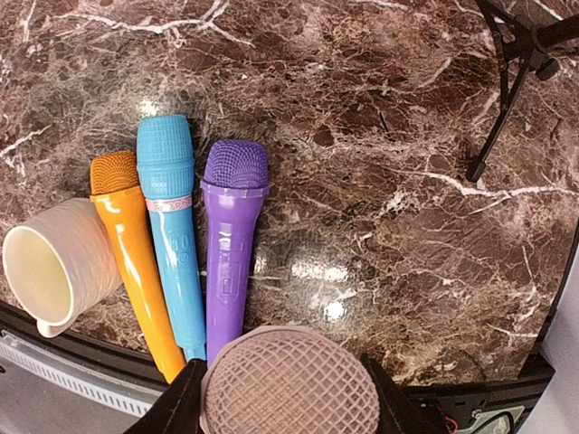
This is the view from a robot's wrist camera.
Question: distance camera point (x=87, y=70)
No need to be exact.
Answer: The camera is 23 cm from point (x=87, y=70).

Question: Camera distance of point (x=369, y=408)? No need to be exact.
Answer: Roughly 7 cm from the viewpoint.

Question: How far is point (x=342, y=249) from where the picture was taken? No need to be exact.
Answer: The depth is 25 cm.

Question: For my depth test, please say which of point (x=539, y=290) and point (x=349, y=46) is the farther object.
Answer: Point (x=539, y=290), by depth.

Question: How far off is point (x=261, y=77) from whoever took this picture? No need to be exact.
Answer: Around 23 cm.

